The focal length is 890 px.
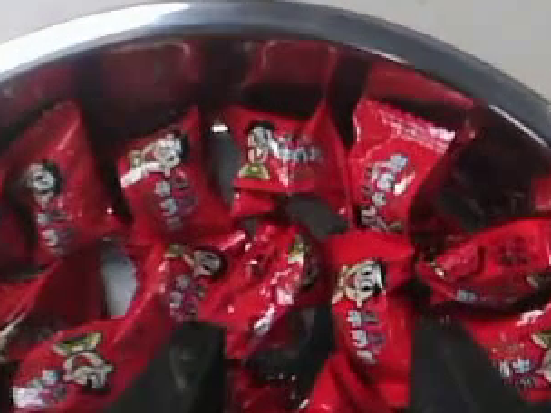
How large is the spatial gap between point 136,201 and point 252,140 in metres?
0.031

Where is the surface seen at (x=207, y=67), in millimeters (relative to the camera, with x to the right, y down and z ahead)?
(-16, -32, 208)

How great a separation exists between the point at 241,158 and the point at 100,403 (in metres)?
0.065

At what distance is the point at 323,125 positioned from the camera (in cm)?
20.8

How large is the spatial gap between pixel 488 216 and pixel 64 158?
0.101 m

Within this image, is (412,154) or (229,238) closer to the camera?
(412,154)

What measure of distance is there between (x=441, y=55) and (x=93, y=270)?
3.97 inches

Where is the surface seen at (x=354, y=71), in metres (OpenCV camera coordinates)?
(0.018, -0.030, 0.196)

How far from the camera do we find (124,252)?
0.222 m

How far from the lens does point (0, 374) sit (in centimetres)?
22.1

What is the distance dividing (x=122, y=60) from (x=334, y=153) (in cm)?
5.3

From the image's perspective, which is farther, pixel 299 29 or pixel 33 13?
pixel 33 13

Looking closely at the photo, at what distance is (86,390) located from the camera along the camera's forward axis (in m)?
0.209

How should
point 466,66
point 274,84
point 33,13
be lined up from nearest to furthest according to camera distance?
point 466,66 < point 274,84 < point 33,13

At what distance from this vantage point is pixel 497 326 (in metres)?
0.201

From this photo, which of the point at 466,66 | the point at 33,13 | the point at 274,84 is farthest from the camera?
the point at 33,13

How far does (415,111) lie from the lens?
201 mm

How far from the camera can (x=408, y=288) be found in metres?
0.206

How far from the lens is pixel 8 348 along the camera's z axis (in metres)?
0.214

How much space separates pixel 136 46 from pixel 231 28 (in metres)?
0.022

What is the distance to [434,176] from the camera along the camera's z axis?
0.199 m

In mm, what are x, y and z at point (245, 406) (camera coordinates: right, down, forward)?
(-7, 47, 213)

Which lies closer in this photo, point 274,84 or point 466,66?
point 466,66
